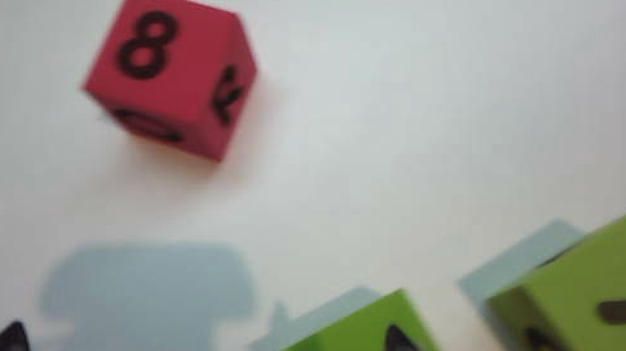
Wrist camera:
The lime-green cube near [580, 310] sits 13.4 centimetres from the gripper's fingertips.
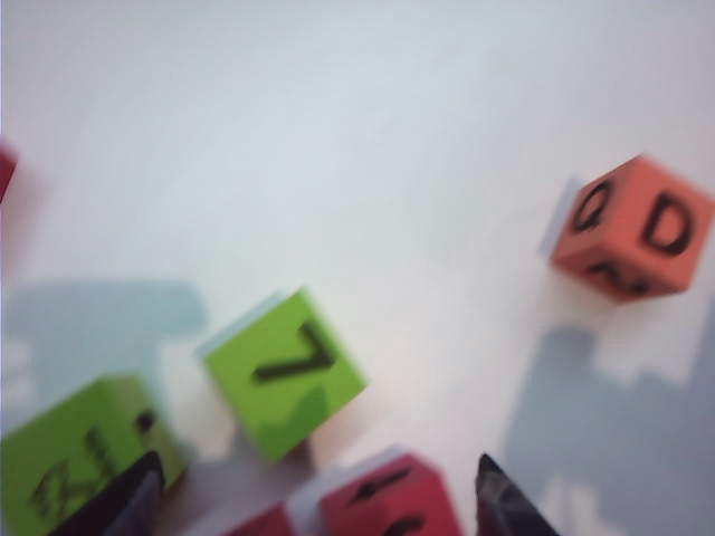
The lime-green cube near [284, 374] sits 11.5 centimetres from the gripper's fingertips.
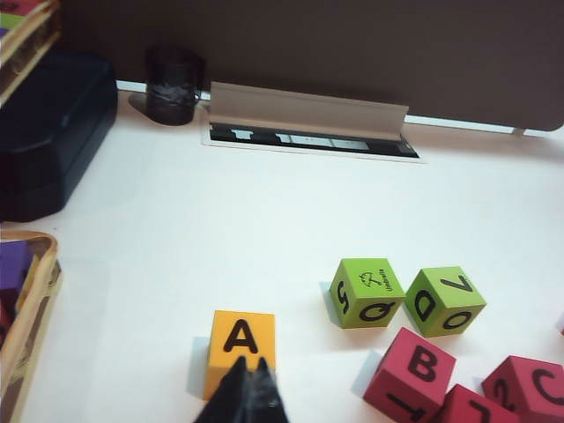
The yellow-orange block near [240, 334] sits 22.9 centimetres from the gripper's fingertips.
